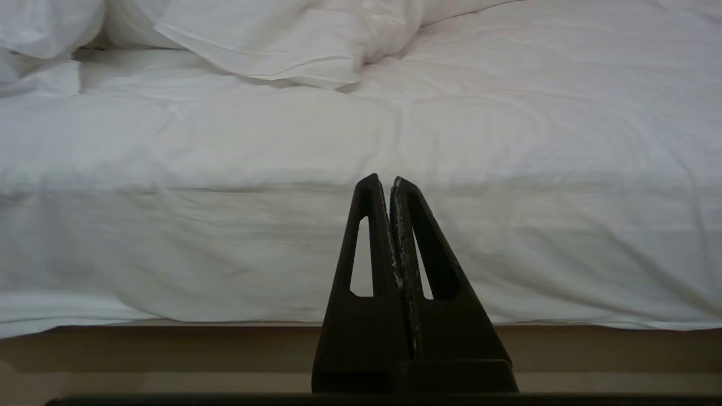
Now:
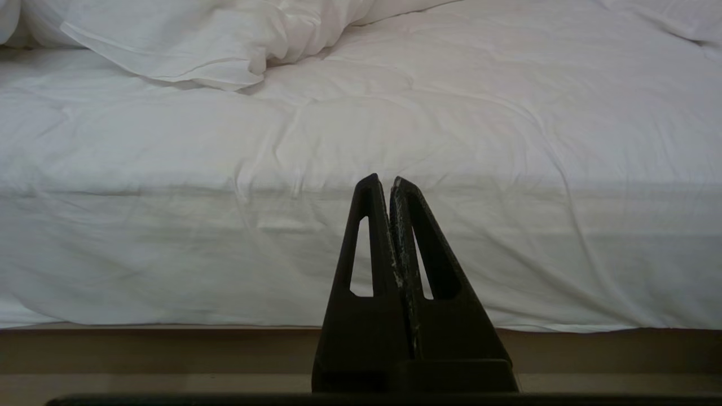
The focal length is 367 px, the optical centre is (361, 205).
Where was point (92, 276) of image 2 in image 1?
[199, 273]
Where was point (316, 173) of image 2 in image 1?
[442, 170]
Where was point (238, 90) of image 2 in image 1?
[337, 88]
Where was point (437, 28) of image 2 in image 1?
[500, 29]
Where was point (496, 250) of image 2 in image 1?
[613, 246]
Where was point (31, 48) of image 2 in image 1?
[103, 48]
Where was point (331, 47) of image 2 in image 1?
[405, 47]
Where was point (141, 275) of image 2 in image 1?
[250, 273]
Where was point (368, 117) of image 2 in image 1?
[482, 115]
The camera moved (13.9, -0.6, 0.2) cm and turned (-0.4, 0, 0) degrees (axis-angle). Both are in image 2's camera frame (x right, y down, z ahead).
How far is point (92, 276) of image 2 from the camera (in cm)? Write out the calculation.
Same point in image 1: (199, 273)
Lens distortion: small
Without the rotation = (199, 273) rotated by (0.4, 0, 0) degrees = (199, 270)
Parallax in x = 199 - 92 = 107 px
Pixels from centre = 199 - 361 = -162 px
Depth = (focal length * move right - pixels from centre * move ahead) / parallax = (367 * 13.9 - (-162) * 0.2) / 107 = (5101.3 - (-32.4)) / 107 = 5133.7 / 107 = 48.0 cm
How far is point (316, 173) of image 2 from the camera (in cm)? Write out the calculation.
Same point in image 1: (442, 170)
Lens distortion: small
Without the rotation = (442, 170) rotated by (0.4, 0, 0) degrees = (442, 167)
Parallax in x = 442 - 316 = 126 px
Pixels from centre = 442 - 361 = 81 px
Depth = (focal length * move right - pixels from centre * move ahead) / parallax = (367 * 13.9 - 81 * 0.2) / 126 = (5101.3 - 16.2) / 126 = 5085.1 / 126 = 40.4 cm
